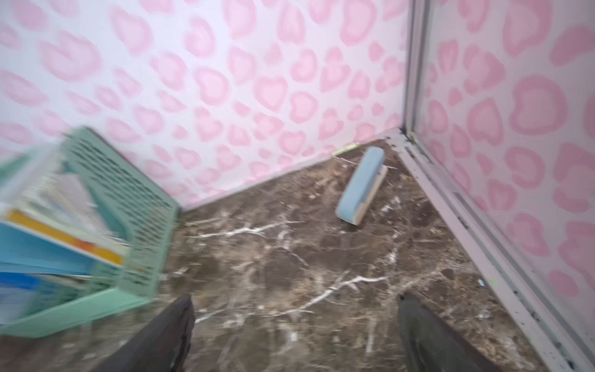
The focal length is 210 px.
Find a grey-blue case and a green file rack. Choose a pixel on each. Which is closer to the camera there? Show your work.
Grey-blue case: at (362, 184), depth ≈ 39.3 cm
Green file rack: at (129, 200), depth ≈ 47.9 cm
Depths: 39.3 < 47.9
Closer to the camera: grey-blue case
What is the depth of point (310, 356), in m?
0.314
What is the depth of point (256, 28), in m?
0.367
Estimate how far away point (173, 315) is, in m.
0.080
